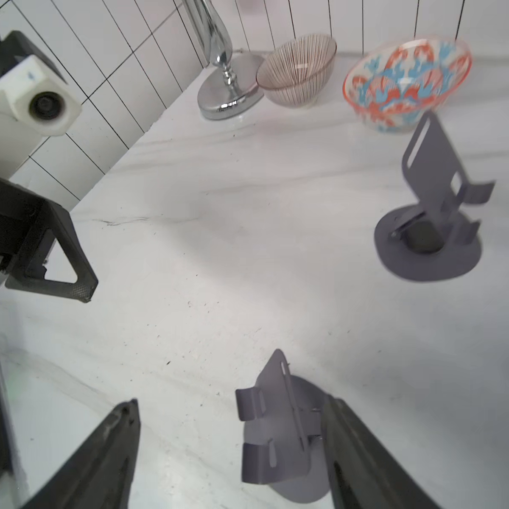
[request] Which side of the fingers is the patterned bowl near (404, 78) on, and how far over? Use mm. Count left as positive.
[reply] -223
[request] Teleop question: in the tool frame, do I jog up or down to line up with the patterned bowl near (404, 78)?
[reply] up
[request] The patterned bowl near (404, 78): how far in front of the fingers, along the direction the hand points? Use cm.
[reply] 36
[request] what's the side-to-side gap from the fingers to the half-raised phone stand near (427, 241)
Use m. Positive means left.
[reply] -0.19
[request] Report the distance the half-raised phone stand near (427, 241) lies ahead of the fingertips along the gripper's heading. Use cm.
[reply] 19
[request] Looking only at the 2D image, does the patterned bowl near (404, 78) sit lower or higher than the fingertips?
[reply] higher
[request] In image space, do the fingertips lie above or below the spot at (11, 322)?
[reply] below
